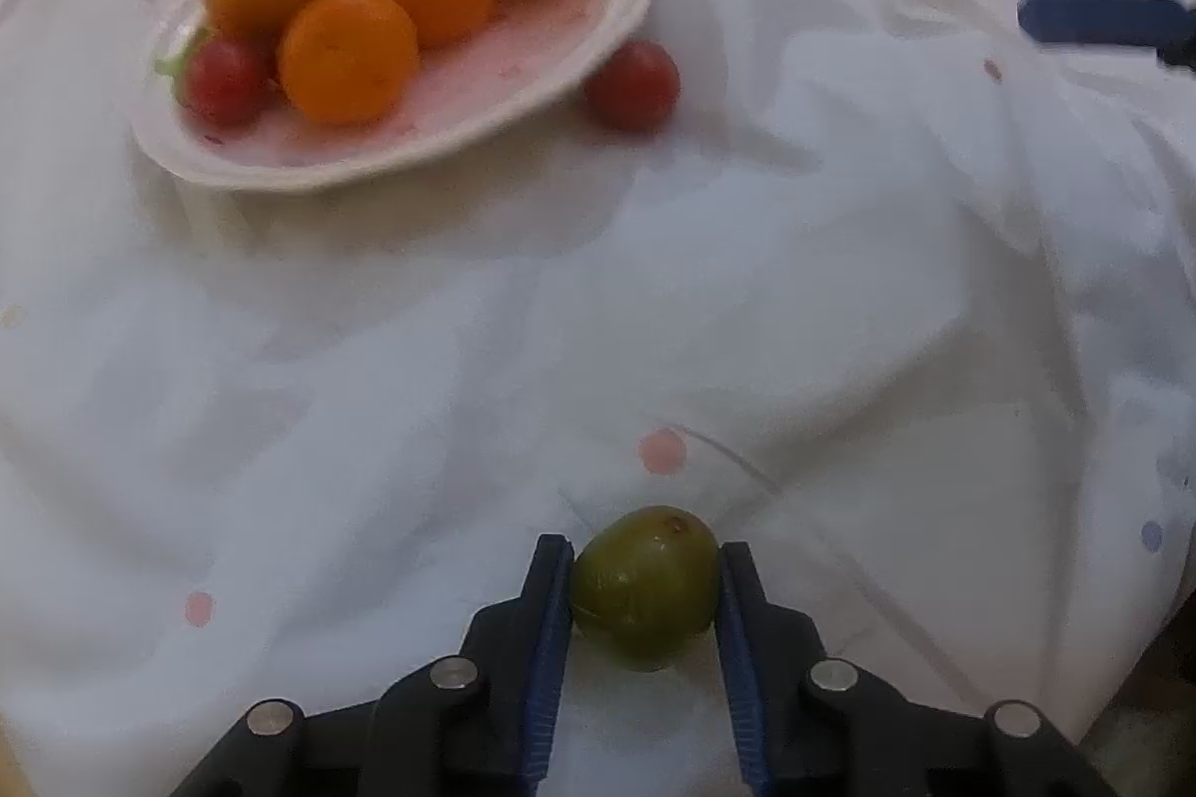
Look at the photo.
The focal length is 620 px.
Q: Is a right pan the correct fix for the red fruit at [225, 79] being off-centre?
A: No.
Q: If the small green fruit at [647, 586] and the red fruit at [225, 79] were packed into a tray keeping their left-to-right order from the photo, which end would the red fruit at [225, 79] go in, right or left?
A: Left.
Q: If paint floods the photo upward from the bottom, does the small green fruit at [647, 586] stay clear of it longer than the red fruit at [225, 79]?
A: No.
